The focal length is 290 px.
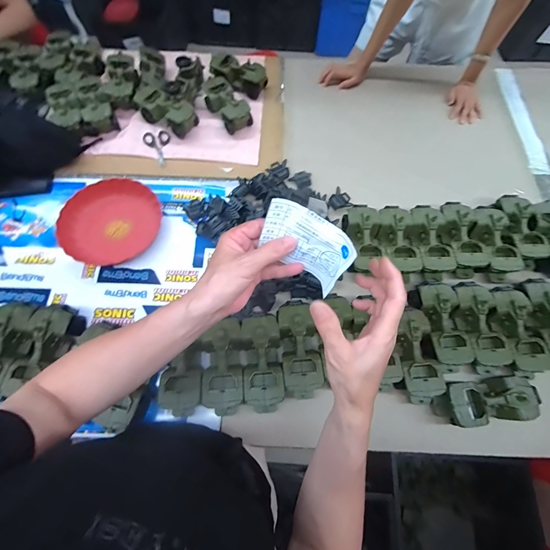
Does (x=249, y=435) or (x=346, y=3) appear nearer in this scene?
(x=249, y=435)

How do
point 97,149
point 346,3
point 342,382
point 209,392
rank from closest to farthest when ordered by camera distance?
point 342,382, point 209,392, point 97,149, point 346,3

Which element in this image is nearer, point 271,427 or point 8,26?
point 271,427

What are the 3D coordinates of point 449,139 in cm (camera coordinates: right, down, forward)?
(55.6, -43.0, 91.7)

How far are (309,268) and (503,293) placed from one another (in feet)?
1.826

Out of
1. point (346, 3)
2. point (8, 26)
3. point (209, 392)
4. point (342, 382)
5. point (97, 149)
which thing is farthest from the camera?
point (346, 3)

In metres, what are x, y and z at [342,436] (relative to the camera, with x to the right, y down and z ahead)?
(0.066, 0.157, 0.280)

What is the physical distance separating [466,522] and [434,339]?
2.771 ft

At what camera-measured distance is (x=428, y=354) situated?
1.988ft

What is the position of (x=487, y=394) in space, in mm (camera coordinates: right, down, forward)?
(424, 239, 574)

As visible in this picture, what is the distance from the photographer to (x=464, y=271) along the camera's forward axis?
27.03 inches

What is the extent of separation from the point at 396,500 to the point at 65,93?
4.968 feet

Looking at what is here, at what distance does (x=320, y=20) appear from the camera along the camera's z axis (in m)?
1.844

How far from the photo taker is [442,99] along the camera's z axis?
92.4 cm

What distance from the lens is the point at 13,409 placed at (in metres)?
0.263

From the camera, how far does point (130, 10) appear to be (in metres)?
1.697

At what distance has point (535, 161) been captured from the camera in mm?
853

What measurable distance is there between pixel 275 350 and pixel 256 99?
0.764m

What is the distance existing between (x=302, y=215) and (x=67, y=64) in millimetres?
1032

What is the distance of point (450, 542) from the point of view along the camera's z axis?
96.2 centimetres

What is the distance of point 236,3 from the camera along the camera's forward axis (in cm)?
185.8

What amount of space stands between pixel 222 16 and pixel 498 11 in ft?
5.928
